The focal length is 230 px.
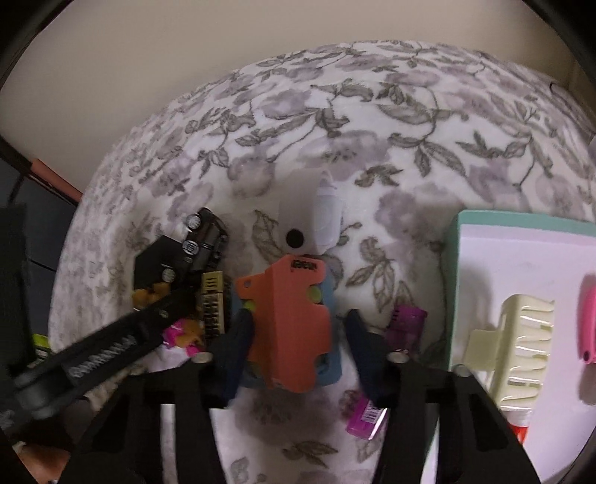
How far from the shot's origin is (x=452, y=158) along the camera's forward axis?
134 mm

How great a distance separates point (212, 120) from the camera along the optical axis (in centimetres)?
26.4

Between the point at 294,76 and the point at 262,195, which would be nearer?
the point at 262,195

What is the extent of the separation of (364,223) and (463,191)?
79 millimetres

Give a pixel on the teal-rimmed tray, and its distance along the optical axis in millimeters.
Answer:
(453, 261), 98 millimeters

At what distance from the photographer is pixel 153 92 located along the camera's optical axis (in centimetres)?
37.2

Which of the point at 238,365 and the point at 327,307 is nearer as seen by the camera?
the point at 238,365

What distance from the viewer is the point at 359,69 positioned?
204 millimetres

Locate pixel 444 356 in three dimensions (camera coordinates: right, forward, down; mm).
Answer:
(84, 101, 57)

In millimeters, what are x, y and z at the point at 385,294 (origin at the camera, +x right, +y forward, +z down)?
(52, 125, 22)

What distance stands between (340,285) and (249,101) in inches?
10.35

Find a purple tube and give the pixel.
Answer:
[366,419]

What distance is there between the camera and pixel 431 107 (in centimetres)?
15.4

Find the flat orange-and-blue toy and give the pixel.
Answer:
[291,324]

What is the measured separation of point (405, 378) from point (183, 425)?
6.9 cm

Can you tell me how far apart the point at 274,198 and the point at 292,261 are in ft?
0.254

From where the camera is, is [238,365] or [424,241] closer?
[238,365]

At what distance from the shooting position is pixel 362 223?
0.474 ft

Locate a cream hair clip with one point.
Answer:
[522,346]

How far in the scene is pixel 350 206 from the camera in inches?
5.96

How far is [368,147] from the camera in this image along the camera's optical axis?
0.161 m
